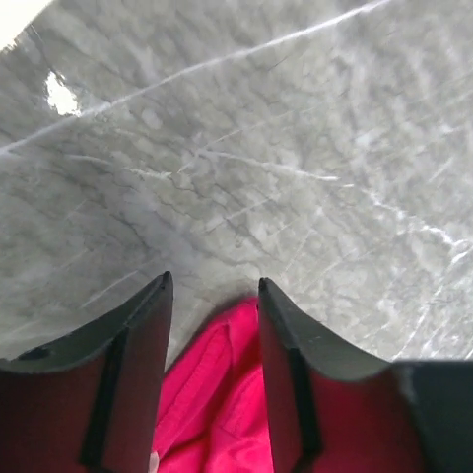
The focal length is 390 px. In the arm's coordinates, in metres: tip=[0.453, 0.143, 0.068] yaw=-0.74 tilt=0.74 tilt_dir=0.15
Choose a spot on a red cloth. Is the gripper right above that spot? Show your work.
Red cloth: pixel (210, 429)
Spot straight below the gripper: (165, 243)
Offset right in the picture ≈ 0.019 m
Offset up in the picture ≈ -0.120 m
Picture right, in the arm's axes = (cos(yaw), sin(yaw)) = (cos(-0.74), sin(-0.74)) = (0.738, -0.674)
Picture up, in the arm's axes = (-sin(yaw), cos(yaw)) = (0.674, 0.738)
Move = offset right × picture right + offset up × picture up = 0.019 × (0.738, -0.674) + (-0.120) × (0.674, 0.738) = (-0.067, -0.101) m
Target = tip + move = (0.453, 0.143) + (-0.067, -0.101) = (0.386, 0.042) m
Length of the move = √((-0.067)² + (-0.101)²) = 0.121 m
Lined up (within 0.02 m)? 0.121 ≥ 0.02, so no
